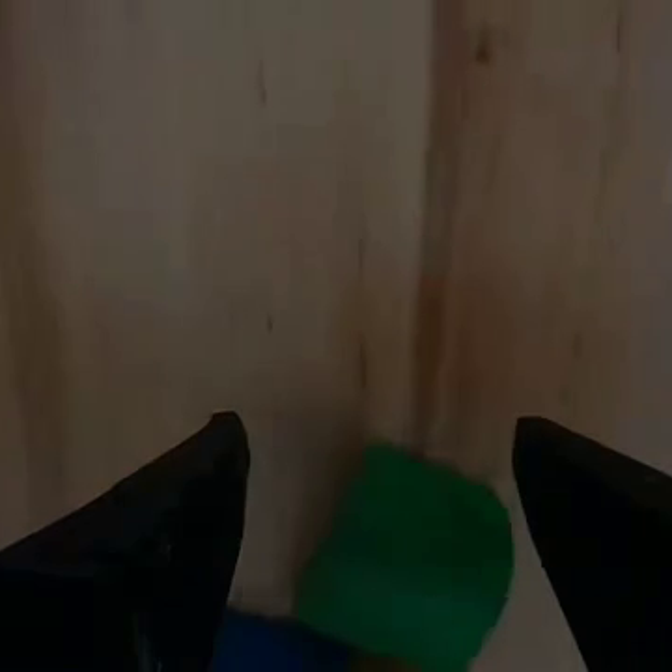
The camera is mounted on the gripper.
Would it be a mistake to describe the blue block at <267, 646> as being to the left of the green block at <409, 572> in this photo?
no
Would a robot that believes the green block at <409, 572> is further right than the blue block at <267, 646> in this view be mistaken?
no
